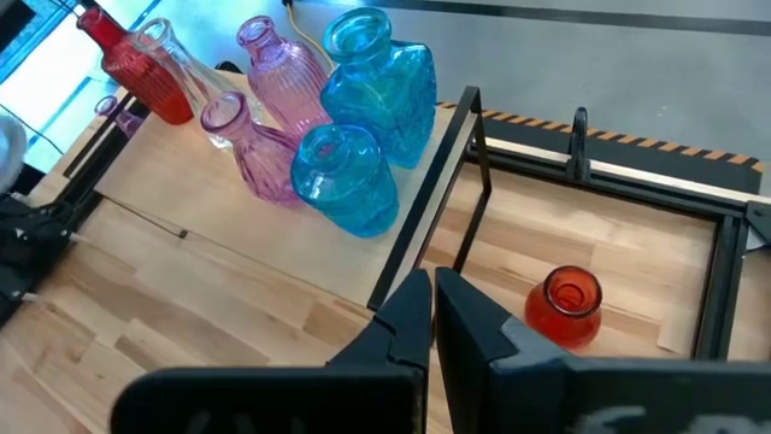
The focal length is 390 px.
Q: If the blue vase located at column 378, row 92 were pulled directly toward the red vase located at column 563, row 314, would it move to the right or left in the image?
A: right
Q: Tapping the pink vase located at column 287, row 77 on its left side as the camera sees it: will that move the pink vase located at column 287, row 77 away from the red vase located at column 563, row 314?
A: no
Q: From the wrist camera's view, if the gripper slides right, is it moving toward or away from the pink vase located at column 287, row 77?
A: away from
